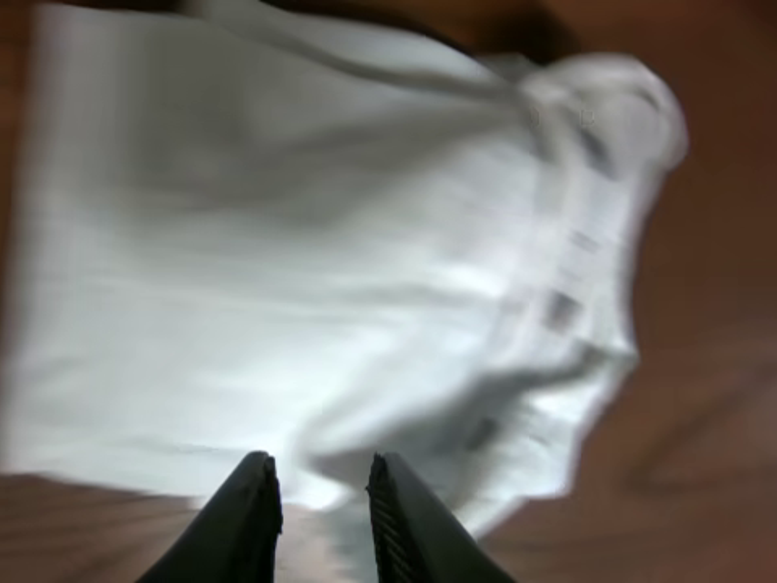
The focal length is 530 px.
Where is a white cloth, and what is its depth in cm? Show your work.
Pixel: (334, 208)
Edges: (16, 226), (627, 302)
Apparent size = √((627 − 16)² + (302 − 226)²) = 616 px
Physical size ≈ 27.3 cm
Depth = focal length × physical size / apparent size = 530 × 27.3 / 616 = 23.5 cm
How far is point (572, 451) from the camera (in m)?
0.264
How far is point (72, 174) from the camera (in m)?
0.202
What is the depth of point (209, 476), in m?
0.232
